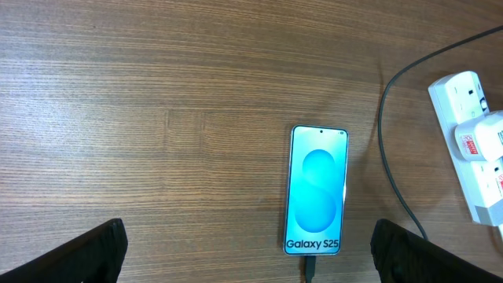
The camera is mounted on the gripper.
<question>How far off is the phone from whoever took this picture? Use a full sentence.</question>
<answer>From the lens, the phone is about 29.1 centimeters away.</answer>
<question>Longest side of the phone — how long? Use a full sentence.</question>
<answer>Based on the photo, the length of the phone is estimated at 14.4 centimeters.</answer>
